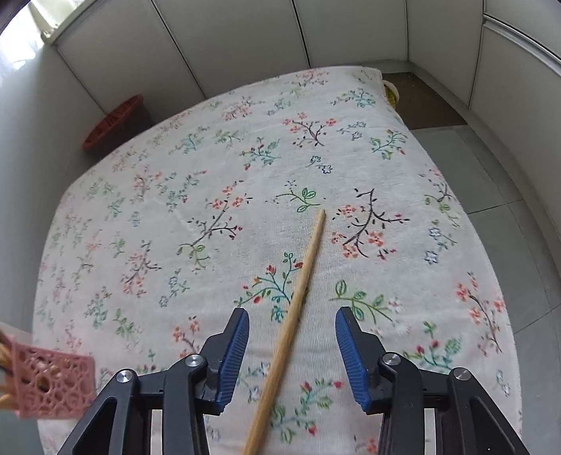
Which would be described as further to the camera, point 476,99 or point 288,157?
point 476,99

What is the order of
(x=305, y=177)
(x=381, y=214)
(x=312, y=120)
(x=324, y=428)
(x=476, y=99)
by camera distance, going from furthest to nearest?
(x=476, y=99)
(x=312, y=120)
(x=305, y=177)
(x=381, y=214)
(x=324, y=428)

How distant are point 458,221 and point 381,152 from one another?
0.085m

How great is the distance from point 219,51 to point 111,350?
2.840ft

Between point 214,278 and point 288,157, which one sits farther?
point 288,157

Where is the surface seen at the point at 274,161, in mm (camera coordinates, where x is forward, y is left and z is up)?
(213, 6, 59)

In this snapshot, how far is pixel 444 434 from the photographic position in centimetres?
4.2

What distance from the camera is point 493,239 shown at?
0.394m

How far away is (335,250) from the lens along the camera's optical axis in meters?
0.158

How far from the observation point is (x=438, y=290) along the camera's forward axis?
12.3 centimetres

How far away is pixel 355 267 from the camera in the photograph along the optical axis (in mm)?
148

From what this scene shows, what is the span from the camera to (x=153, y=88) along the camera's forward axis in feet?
2.320

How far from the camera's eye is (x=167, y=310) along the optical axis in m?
0.171

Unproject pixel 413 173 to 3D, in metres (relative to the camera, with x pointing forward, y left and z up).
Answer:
(0.169, -0.103, 0.045)

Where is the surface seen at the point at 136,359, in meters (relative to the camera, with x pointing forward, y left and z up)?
(0.157, 0.124, -0.106)

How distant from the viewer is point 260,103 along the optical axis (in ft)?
0.888

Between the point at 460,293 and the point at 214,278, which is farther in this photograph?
the point at 214,278

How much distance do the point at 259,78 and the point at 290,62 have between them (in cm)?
12.5

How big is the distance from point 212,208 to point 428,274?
0.572ft

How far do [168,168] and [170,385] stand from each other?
0.252 metres

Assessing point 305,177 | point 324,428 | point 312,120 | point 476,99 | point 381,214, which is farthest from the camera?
point 476,99

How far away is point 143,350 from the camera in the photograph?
0.160m

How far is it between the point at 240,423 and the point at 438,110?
3.039ft
